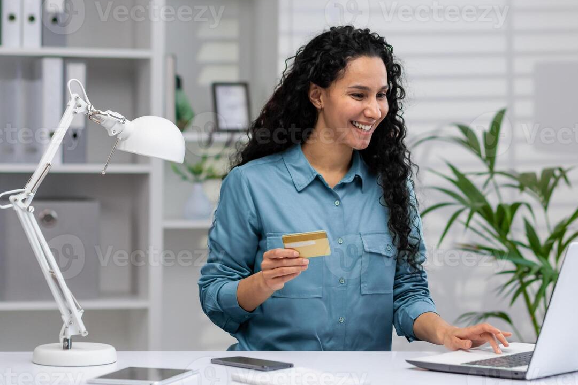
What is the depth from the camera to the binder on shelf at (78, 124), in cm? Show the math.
Edge pixels: (74, 61), (74, 163)
Physical span across the line of sight ≈ 35.9 cm
Apparent span = 163 − 61 = 102 px
Focal length ≈ 870 px
Distance from the camera = focal length × physical span ÷ apparent span = 870 × 35.9 ÷ 102 = 306.2 cm
